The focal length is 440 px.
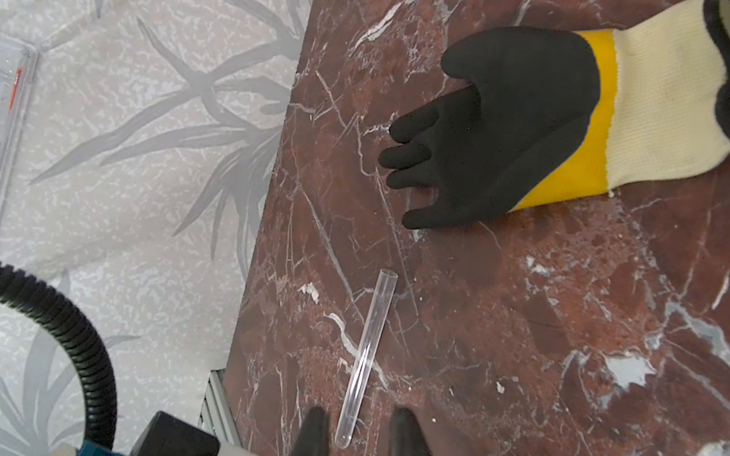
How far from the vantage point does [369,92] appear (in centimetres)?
44.9

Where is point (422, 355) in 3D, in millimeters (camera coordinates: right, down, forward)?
(41, 85, 338)

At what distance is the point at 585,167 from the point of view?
229 mm

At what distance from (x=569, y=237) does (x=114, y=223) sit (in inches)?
24.51

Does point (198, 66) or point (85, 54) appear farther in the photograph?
point (198, 66)

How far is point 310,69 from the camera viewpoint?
595 mm

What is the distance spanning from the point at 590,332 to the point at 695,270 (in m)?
0.056

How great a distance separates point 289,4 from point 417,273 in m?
0.503

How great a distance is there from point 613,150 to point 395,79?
9.24 inches

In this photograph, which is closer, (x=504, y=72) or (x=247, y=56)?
(x=504, y=72)

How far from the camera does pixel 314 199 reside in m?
0.531

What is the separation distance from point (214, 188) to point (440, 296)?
479 mm

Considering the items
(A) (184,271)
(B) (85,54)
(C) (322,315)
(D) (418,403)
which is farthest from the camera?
(A) (184,271)

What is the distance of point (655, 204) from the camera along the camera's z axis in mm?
213

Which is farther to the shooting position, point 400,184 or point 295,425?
point 295,425

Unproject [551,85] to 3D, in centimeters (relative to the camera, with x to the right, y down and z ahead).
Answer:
(10.5, -7.6, 24.6)

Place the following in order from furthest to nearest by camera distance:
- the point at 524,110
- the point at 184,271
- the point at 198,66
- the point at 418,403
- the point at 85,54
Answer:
1. the point at 184,271
2. the point at 198,66
3. the point at 85,54
4. the point at 418,403
5. the point at 524,110

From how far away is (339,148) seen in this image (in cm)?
49.4

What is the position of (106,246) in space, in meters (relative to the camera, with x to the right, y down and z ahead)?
(-0.379, 0.023, 0.649)

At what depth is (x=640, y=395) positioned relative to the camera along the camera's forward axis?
0.699ft

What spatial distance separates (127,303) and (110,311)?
0.025 meters

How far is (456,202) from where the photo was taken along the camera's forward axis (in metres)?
0.290

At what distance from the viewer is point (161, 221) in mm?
675
